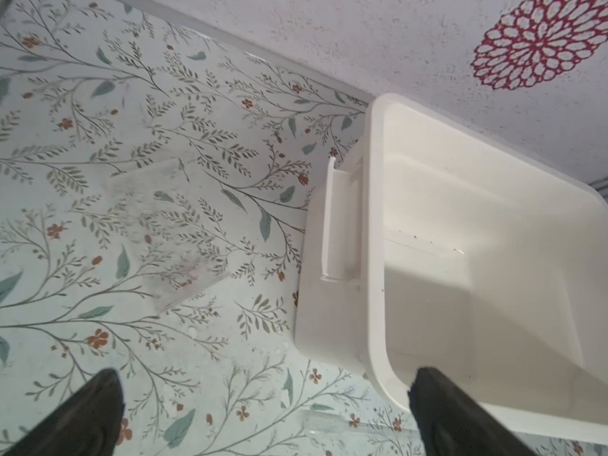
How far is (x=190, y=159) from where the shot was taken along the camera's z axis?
0.364 m

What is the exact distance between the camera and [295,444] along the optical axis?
328 millimetres

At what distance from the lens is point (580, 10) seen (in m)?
0.448

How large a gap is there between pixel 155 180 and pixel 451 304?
1.422 feet

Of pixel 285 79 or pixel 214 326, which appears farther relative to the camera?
pixel 285 79

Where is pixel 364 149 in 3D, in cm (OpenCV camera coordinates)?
(4.8, -6.2, 26.0)

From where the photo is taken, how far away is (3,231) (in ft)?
0.856

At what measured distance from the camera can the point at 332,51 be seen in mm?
505

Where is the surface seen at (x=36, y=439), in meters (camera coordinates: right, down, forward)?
(-0.057, 0.042, 0.063)

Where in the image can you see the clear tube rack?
(166, 241)

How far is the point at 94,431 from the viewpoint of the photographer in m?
0.076

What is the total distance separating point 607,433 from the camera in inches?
10.63

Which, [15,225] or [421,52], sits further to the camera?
[421,52]

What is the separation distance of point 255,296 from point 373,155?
19.6cm

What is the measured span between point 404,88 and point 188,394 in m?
0.556

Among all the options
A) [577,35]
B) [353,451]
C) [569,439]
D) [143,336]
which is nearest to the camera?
[569,439]

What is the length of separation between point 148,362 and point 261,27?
1.498 feet

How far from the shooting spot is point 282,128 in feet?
1.444
